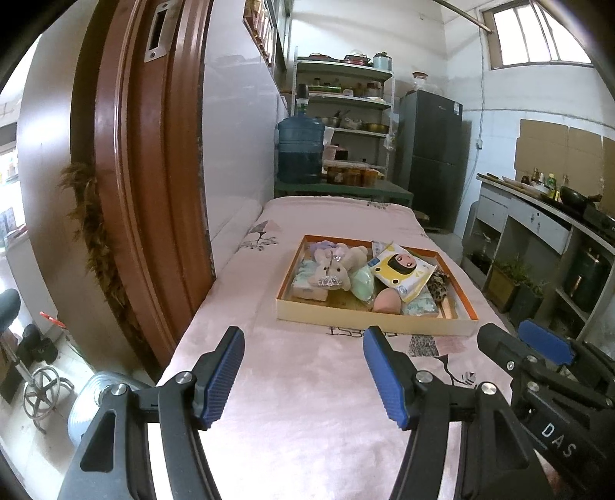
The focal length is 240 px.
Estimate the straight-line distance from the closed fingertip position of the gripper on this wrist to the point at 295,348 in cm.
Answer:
15.6

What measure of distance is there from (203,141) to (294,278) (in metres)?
0.26

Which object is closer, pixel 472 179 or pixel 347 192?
pixel 347 192

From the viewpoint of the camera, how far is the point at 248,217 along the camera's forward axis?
0.65 m

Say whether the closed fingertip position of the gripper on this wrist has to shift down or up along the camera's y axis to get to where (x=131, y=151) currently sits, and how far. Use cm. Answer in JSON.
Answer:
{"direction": "up", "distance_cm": 17.9}

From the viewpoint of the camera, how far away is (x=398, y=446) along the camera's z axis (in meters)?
0.16

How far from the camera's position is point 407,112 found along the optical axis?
1.84 meters

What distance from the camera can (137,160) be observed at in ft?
0.70

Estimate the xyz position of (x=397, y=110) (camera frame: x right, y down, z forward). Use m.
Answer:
(0.988, -1.694, 1.963)

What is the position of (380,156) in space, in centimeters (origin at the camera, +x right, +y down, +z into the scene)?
(82.4, -122.2, 227.8)

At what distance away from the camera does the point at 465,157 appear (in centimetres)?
188.9

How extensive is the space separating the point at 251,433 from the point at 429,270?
1.040 feet

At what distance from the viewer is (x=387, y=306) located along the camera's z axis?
308mm

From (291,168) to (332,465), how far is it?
1337 millimetres

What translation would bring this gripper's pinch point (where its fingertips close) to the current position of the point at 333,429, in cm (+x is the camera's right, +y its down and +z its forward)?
(2.7, 11.6, 5.2)

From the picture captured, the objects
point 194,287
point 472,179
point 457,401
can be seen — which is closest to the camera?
point 457,401

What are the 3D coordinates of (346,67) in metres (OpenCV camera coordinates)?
(0.412, -2.006, 1.693)

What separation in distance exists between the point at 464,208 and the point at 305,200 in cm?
218.8

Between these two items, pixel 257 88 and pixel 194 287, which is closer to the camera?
pixel 194 287

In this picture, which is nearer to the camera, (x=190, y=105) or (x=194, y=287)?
(x=190, y=105)

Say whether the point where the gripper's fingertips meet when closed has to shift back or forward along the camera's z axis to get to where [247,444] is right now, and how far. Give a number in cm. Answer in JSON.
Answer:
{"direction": "forward", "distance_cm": 3.3}

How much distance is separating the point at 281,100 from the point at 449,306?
59.95 inches

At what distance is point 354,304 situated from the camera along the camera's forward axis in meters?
0.35

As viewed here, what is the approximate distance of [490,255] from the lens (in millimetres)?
1294

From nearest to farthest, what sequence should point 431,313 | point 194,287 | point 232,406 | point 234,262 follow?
point 232,406 → point 431,313 → point 194,287 → point 234,262

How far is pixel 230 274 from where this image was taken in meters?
0.41

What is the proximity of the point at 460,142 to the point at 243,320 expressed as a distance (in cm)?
265.8
